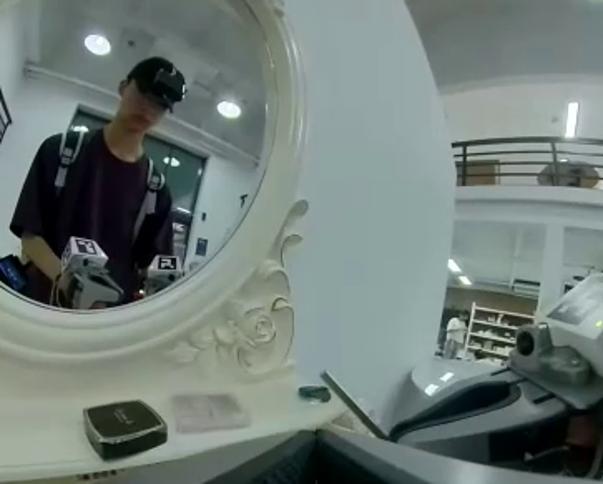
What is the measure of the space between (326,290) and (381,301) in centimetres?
30.4

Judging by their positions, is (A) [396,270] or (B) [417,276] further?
(B) [417,276]

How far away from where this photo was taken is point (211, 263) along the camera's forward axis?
0.340 meters

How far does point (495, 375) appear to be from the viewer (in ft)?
0.477

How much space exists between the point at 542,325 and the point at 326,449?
17.5 cm

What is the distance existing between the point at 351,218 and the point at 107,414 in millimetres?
588

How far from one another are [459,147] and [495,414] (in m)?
4.580

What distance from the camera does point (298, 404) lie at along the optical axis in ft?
1.022

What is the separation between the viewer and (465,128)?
12.637ft

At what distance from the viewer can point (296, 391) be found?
0.362 meters

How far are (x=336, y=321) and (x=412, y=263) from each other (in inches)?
22.16

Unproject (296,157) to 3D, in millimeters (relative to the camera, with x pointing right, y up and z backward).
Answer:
(-9, 146, -442)

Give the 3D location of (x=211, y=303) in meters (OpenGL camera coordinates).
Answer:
(-0.121, -0.078, -0.320)

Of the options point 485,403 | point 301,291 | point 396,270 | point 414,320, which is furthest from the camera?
point 414,320

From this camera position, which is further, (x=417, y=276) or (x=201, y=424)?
(x=417, y=276)

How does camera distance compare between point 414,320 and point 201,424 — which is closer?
point 201,424

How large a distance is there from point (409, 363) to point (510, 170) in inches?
146.59

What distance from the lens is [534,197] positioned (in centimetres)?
257.4

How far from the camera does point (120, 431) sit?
146mm

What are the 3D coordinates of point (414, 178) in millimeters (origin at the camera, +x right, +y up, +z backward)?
(444, 267, -979)

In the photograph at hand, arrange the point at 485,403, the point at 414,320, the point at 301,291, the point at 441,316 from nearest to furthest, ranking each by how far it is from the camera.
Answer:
the point at 485,403 → the point at 301,291 → the point at 414,320 → the point at 441,316

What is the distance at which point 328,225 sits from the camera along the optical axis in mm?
551

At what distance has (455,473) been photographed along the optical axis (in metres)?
0.044
